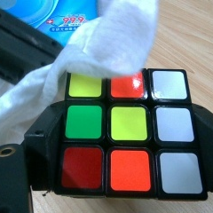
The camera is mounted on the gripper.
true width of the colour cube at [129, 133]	0.05 m
